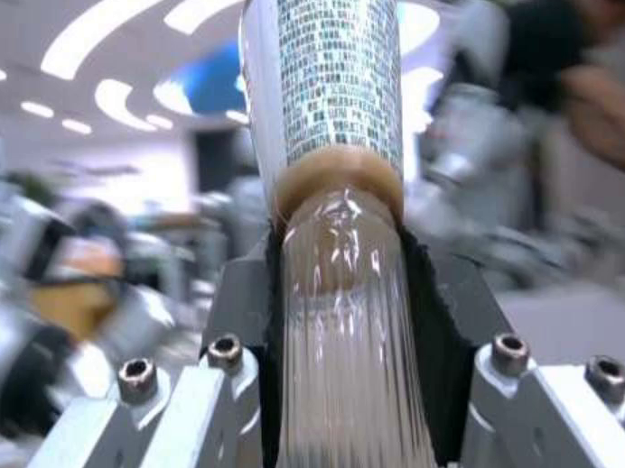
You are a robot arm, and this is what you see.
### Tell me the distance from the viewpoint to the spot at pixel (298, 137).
0.120 metres

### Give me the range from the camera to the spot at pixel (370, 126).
0.121 metres

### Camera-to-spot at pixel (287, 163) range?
0.121 metres

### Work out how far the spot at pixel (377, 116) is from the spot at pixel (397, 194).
0.017 metres

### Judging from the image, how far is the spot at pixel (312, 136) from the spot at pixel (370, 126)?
0.016 metres

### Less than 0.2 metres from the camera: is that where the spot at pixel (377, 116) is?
yes

